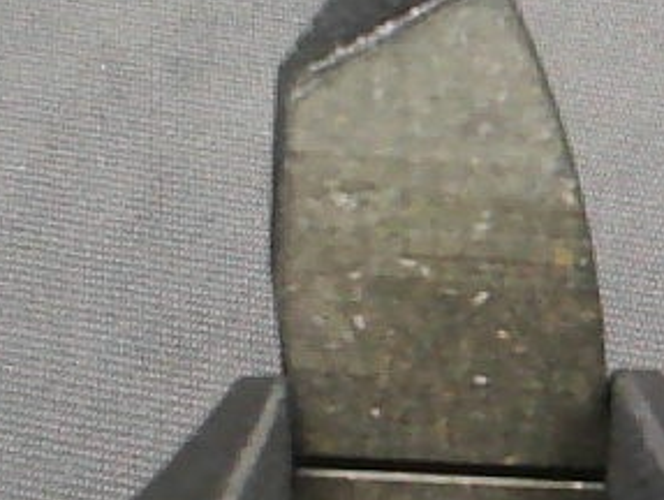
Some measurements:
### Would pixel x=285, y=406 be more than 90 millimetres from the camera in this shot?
Yep.

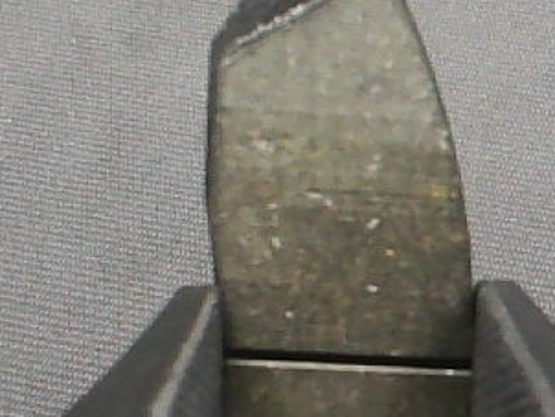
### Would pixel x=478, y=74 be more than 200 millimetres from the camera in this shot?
Yep.

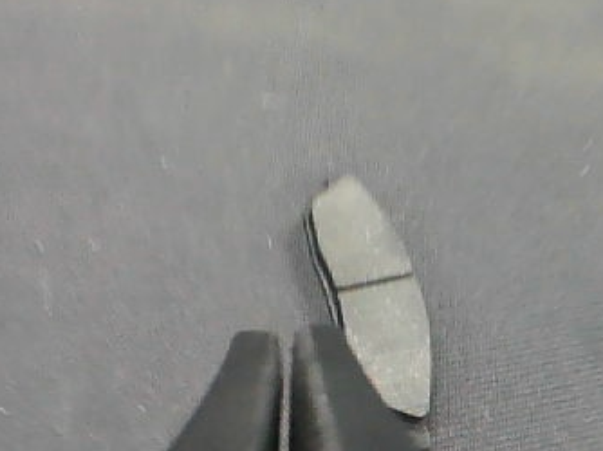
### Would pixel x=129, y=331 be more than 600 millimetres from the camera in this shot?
Nope.

